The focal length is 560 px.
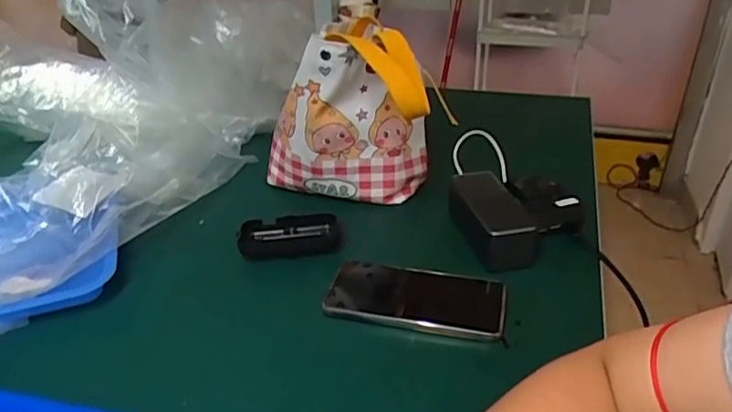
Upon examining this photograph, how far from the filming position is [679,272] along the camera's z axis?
1.733 m

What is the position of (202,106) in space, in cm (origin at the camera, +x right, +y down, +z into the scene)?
(-23.2, -14.2, 78.6)

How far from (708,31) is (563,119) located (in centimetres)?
108.8

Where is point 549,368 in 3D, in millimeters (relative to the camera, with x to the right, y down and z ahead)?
(123, 109, 371)

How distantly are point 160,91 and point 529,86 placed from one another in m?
1.510

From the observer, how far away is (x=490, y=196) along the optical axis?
61.1cm

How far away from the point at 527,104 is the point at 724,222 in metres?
1.011

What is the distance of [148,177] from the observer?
70.9 centimetres

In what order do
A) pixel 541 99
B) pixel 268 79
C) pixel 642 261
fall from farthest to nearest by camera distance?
1. pixel 642 261
2. pixel 541 99
3. pixel 268 79

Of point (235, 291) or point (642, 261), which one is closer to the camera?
point (235, 291)

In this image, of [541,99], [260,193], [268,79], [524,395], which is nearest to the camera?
[524,395]

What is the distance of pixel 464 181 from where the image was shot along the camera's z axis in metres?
0.629

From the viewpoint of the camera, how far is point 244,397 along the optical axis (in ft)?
2.196

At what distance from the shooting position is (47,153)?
719mm

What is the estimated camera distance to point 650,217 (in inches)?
75.05

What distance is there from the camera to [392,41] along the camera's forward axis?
56.7cm

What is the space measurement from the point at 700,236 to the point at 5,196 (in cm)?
182.8

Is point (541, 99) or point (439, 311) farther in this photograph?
point (541, 99)

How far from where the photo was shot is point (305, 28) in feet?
2.767

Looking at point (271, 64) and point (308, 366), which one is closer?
point (308, 366)

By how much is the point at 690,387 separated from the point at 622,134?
6.007ft

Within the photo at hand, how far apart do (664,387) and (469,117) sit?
0.769m

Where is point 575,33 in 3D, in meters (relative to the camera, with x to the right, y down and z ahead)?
(0.683, -0.564, 1.811)
